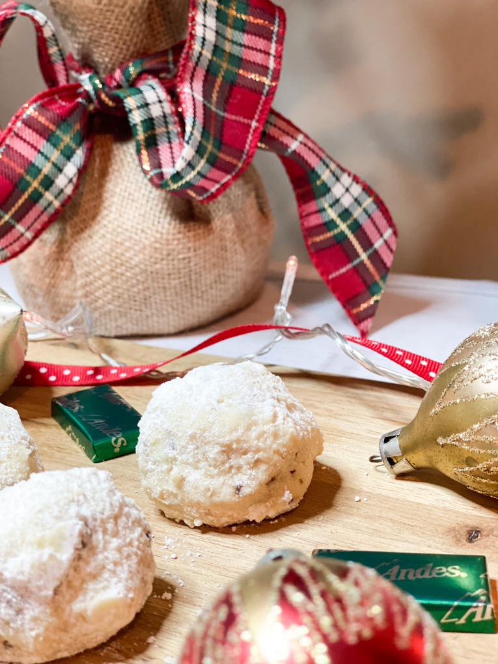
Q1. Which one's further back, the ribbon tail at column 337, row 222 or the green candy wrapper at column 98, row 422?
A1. the ribbon tail

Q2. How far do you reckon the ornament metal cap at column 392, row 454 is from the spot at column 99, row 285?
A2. around 0.118 metres

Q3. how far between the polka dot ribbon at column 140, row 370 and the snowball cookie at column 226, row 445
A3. around 0.079 metres

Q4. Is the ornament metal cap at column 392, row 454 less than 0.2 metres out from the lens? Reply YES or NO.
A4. NO

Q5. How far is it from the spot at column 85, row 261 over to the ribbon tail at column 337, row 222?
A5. around 0.086 metres

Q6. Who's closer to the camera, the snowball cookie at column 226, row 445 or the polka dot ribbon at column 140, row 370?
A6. the snowball cookie

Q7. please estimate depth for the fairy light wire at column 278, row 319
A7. around 0.347 metres

